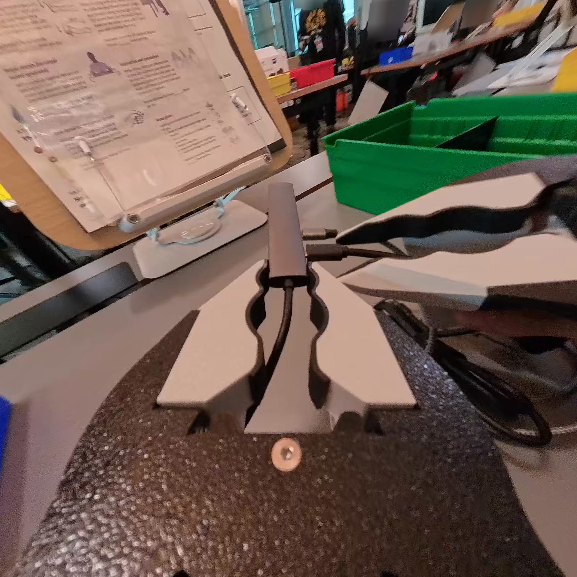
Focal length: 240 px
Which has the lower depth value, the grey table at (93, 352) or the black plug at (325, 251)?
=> black plug
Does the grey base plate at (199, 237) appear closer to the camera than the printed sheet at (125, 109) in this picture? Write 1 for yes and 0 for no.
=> 0
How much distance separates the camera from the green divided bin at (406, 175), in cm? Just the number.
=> 28.5
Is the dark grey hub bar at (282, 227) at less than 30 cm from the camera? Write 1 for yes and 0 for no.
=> 1
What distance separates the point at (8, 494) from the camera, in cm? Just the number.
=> 18.2
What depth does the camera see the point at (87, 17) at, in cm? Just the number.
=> 25.3
